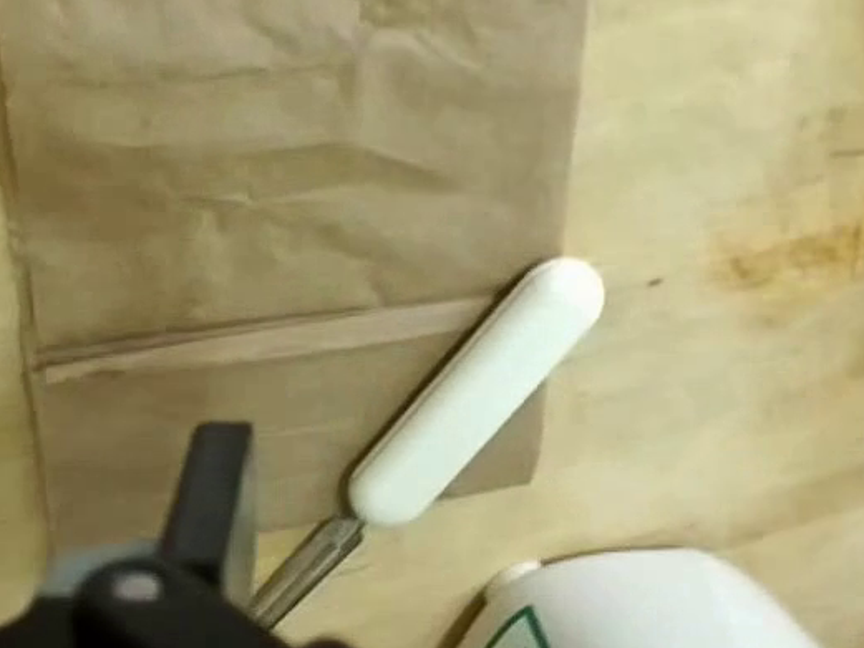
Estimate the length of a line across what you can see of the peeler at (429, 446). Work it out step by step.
Actual size ≈ 3.1 cm
Endpoints: (396, 417), (462, 475)
Apparent size = √((462 - 396)² + (475 - 417)²) = 88 px
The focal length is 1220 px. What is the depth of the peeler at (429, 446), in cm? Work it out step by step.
Distance = focal length · actual size / apparent size = 1220 · 3.1 / 88 = 43.0 cm
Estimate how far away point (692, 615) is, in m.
0.431
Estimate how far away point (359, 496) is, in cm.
40.5
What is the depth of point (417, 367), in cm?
39.8
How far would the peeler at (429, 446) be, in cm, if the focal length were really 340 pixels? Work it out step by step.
Distance = focal length · actual size / apparent size = 340 · 3.1 / 88 = 12.0 cm
